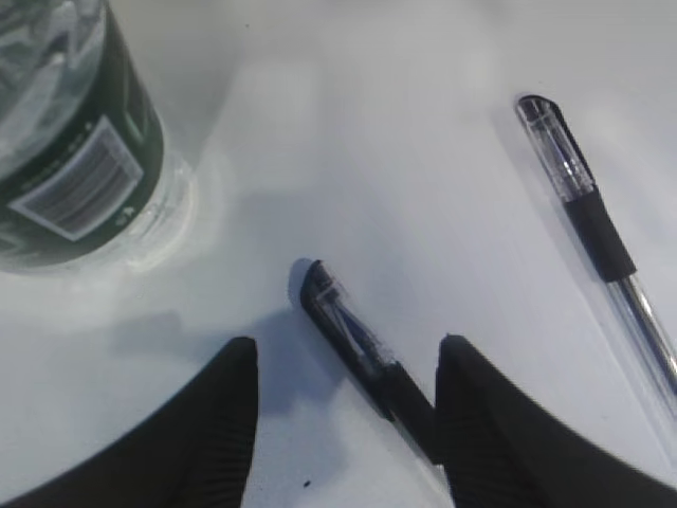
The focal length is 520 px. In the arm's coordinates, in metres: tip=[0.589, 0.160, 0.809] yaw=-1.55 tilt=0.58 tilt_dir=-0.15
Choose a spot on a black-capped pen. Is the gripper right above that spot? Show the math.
Black-capped pen: pixel (354, 333)
Where the gripper would land: (332, 366)
Gap right in the picture ≈ 0.006 m
Gap up in the picture ≈ 0.010 m
Picture right, in the arm's axes = (cos(yaw), sin(yaw)) = (cos(-1.55), sin(-1.55)) = (0.021, -1.000)
Picture up, in the arm's axes = (-sin(yaw), cos(yaw)) = (1.000, 0.021)
Move = gap right * picture right + gap up * picture up = 0.006 * (0.021, -1.000) + 0.010 * (1.000, 0.021) = (0.010, -0.006) m
New position = tip + move = (0.589, 0.160) + (0.010, -0.006) = (0.599, 0.154) m
Length of the move = sqrt(0.010^2 + (-0.006)^2) = 0.012 m
Lined up (within 0.02 m)? 0.012 < 0.02, so yes
